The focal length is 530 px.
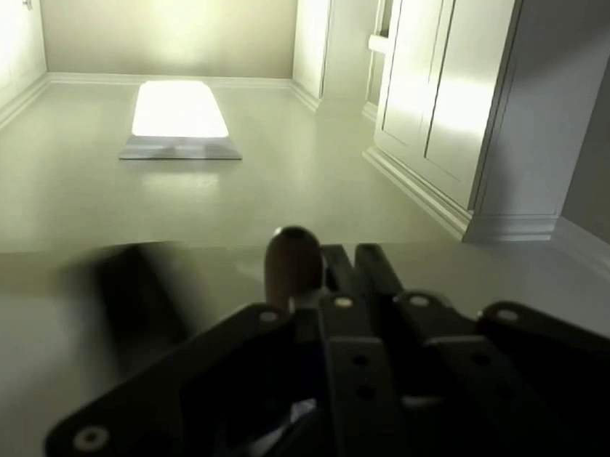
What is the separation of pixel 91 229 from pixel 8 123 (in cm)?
133.3

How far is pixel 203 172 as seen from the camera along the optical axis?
6.894 ft

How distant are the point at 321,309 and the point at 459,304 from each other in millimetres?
1304

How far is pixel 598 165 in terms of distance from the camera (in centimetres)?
164.5

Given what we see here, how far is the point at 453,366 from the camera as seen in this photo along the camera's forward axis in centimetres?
10.0

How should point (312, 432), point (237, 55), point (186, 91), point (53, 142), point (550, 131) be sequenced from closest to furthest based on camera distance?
point (312, 432) < point (550, 131) < point (53, 142) < point (186, 91) < point (237, 55)

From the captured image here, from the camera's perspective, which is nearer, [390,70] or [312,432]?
[312,432]

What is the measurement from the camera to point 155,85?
3331 mm

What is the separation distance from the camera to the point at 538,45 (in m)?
1.573

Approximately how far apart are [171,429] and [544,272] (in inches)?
64.62

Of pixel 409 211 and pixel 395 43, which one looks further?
pixel 395 43

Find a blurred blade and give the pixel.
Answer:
[137,298]

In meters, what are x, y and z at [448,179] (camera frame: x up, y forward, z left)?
(0.167, 1.856, -0.482)

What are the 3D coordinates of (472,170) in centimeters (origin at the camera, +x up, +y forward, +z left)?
(18.1, 171.6, -51.8)

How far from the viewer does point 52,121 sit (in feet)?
8.558

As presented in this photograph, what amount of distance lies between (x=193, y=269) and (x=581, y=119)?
4.040 ft

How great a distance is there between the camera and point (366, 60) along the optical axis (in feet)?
10.938

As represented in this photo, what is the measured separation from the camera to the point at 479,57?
169.4cm
